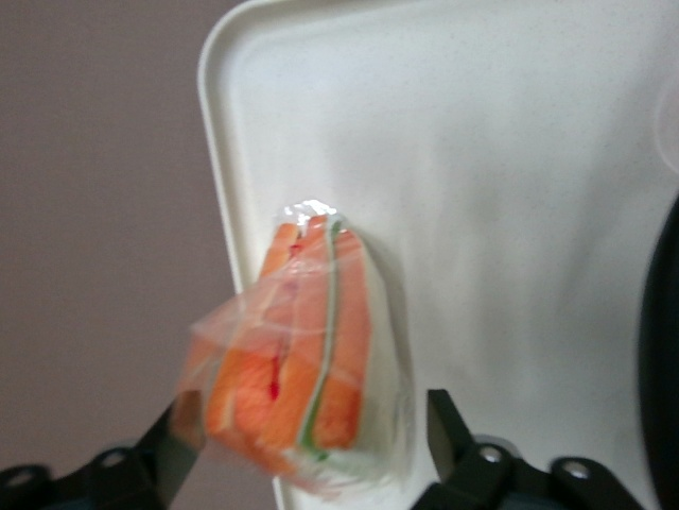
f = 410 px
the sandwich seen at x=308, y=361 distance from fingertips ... 4.1 centimeters
